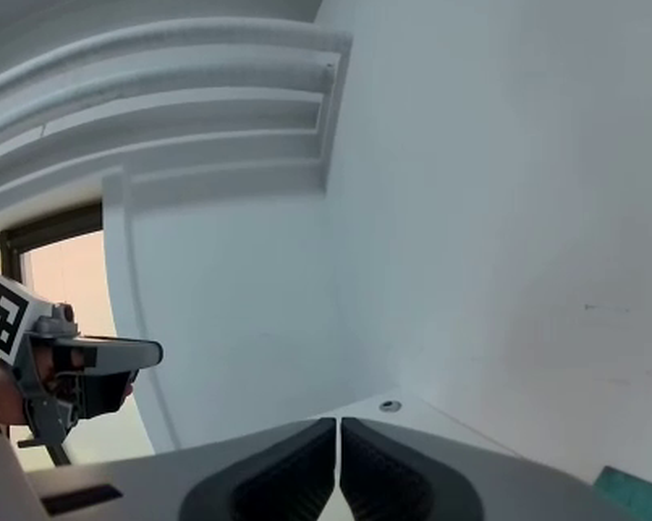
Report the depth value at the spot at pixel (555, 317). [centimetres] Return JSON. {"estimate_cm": 29.8}
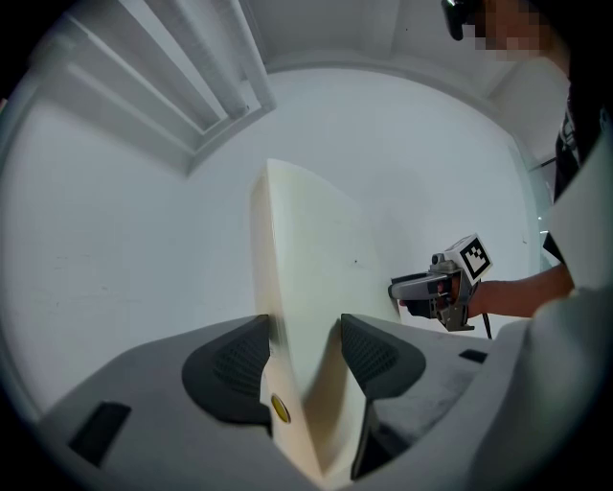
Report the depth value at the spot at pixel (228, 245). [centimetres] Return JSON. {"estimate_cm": 56.2}
